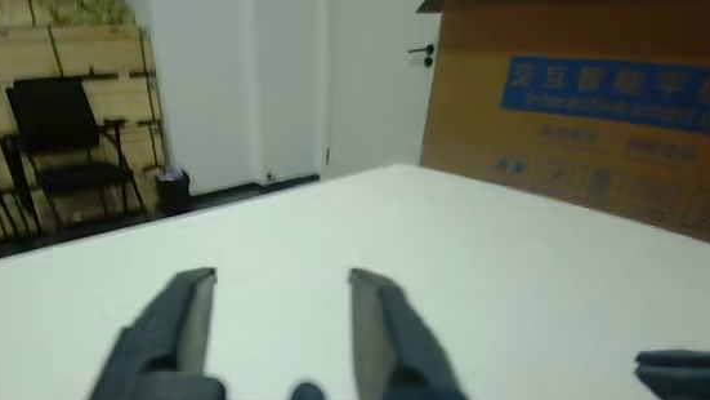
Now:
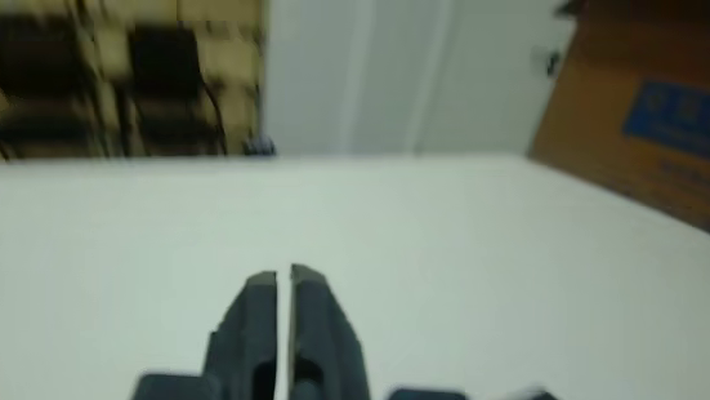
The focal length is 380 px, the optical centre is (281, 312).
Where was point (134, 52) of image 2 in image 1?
[17, 109]
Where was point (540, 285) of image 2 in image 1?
[431, 316]
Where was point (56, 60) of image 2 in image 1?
out of view
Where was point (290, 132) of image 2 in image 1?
[200, 159]
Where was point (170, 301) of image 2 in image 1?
out of view
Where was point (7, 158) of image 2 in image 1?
out of view
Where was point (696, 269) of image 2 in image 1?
[579, 253]
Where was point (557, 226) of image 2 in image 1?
[444, 238]
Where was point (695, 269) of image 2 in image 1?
[578, 254]
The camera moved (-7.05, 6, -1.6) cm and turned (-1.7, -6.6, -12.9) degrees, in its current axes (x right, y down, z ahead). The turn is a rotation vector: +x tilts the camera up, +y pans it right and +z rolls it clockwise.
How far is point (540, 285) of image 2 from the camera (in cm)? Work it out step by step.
Match in image 1: (431, 316)
Lens distortion: small
Without the rotation = (431, 316) rotated by (1.7, 6.6, 12.9) degrees = (480, 345)
Parallax in x = 480 − 540 = -60 px
Pixels from centre = 480 − 281 = 199 px
Depth = (focal length × move right − pixels from centre × move ahead) ÷ parallax = (380 × (-7.05) − 199 × (-1.6)) ÷ (-60) = (-2679 − (-318.4)) ÷ (-60) = -2360.6 ÷ (-60) = 39.3 cm
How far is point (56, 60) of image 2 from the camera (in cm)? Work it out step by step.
Match in image 1: out of view, so can't triangulate
Estimated depth ≈ 220.1 cm
